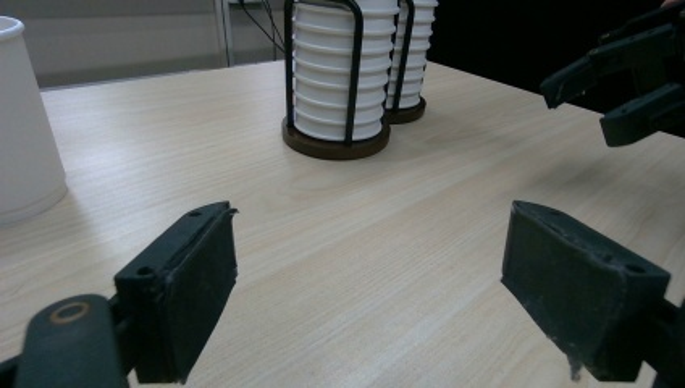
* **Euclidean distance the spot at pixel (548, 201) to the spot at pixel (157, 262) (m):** 0.295
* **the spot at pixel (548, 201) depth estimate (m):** 0.282
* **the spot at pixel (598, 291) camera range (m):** 0.066
